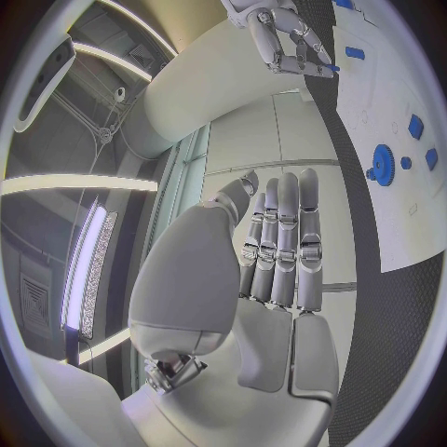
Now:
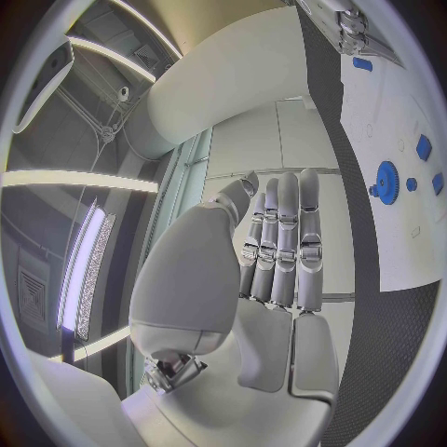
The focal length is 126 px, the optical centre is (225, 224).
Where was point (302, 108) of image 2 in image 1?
[299, 101]
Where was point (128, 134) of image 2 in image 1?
[126, 134]
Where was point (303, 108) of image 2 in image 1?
[300, 100]
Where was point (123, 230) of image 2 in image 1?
[124, 230]
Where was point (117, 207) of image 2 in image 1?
[117, 207]
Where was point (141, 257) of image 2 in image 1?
[142, 256]
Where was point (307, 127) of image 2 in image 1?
[305, 119]
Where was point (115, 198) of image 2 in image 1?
[114, 199]
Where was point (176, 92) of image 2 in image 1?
[173, 90]
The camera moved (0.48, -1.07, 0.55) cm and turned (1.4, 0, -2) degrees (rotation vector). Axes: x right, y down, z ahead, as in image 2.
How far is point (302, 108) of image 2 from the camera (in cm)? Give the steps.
Match in image 1: (299, 101)
Lens distortion: too large to triangulate
Estimated depth ≈ 119.2 cm
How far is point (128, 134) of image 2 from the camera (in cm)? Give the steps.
Match in image 1: (126, 134)
Lens distortion: too large to triangulate
Estimated depth ≈ 118.9 cm
